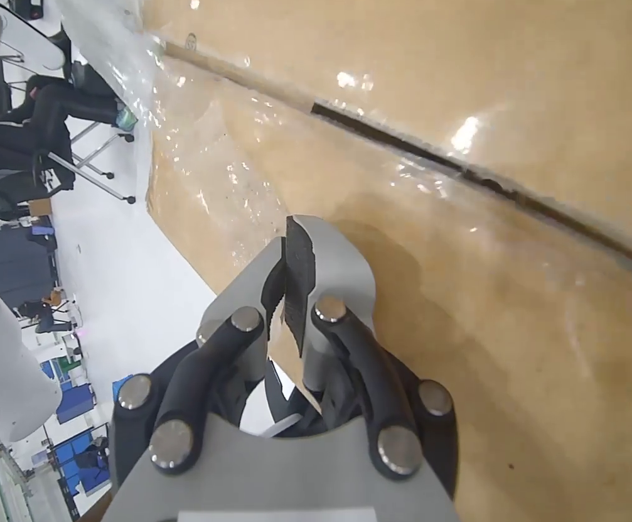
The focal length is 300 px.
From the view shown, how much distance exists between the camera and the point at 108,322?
3.214 meters

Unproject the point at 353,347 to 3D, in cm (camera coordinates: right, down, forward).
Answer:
(0.9, 2.2, 7.9)

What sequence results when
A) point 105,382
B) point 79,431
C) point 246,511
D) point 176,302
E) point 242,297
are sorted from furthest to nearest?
point 79,431 > point 105,382 > point 176,302 > point 242,297 > point 246,511

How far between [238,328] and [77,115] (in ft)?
7.286

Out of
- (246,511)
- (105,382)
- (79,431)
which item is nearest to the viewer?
(246,511)

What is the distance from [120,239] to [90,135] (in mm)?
879

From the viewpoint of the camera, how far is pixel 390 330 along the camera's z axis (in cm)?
11.7

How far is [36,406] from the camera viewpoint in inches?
13.69

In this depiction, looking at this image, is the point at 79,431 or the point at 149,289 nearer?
the point at 149,289

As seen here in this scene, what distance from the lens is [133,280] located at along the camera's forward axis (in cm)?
251.9

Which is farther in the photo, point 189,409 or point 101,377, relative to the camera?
point 101,377

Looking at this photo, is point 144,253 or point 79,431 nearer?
point 144,253

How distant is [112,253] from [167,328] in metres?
1.114

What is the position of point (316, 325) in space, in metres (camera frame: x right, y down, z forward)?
(-0.001, 0.018, 0.085)

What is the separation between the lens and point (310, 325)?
0.088 meters

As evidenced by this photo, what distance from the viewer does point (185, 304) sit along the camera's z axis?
6.640 ft

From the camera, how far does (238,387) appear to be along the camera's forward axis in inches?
3.24

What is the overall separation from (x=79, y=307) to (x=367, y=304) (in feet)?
16.678

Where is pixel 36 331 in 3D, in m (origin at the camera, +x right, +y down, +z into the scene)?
(-4.292, 1.101, 4.237)

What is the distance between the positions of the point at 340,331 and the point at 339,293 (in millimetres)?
18

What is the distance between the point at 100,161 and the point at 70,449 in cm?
478.8

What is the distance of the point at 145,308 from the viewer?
2484mm

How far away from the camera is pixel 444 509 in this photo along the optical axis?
0.054 m
